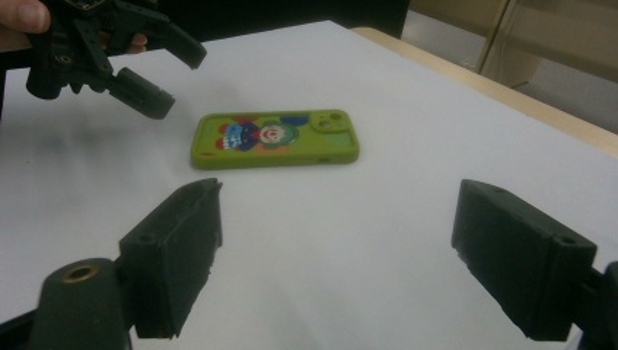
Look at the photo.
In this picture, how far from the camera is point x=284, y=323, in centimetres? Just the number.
18.2
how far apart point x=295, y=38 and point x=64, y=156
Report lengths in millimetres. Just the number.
375
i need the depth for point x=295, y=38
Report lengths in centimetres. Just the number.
52.4
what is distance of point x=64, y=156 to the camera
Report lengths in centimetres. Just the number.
28.6
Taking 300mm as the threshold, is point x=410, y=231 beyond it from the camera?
no
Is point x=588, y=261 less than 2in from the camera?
no
